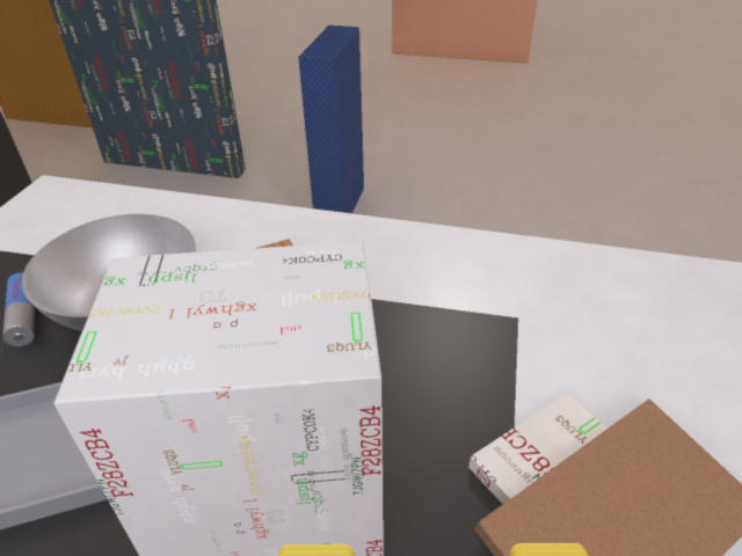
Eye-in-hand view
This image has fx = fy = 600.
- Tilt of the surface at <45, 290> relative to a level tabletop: 63 degrees
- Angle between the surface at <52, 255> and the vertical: 17 degrees
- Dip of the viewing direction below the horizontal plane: 40 degrees
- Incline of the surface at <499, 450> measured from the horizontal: 0 degrees
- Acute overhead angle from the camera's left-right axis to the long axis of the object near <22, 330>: 68 degrees
